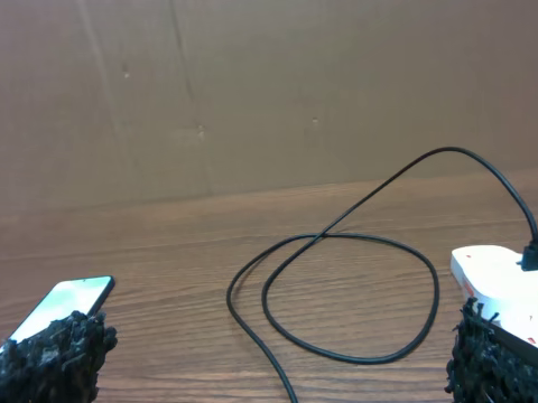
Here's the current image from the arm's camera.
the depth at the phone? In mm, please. 424
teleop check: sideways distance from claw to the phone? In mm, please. 242 to the left
